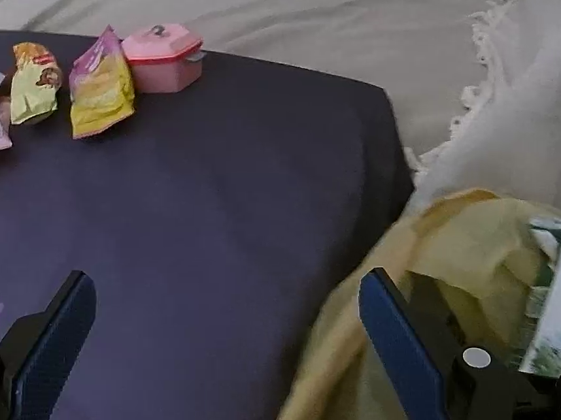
### Please check if the small pink box seen at (166, 57)'s width goes beyond 100 mm. Return a boolean.
False

### Depth estimate for the small pink box seen at (166, 57), please. (in millimeters)
296 mm

